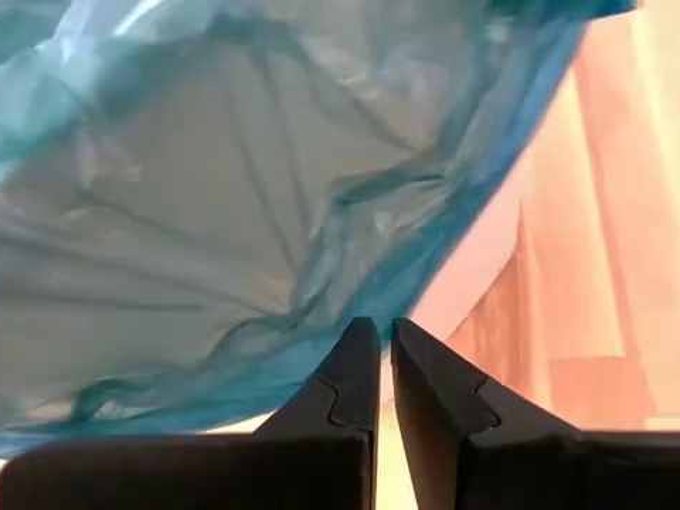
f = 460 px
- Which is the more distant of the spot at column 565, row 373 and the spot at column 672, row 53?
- The spot at column 672, row 53
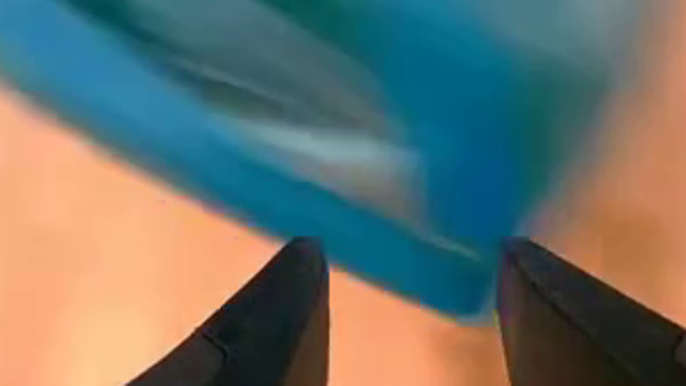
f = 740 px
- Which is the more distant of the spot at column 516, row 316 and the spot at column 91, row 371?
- The spot at column 91, row 371
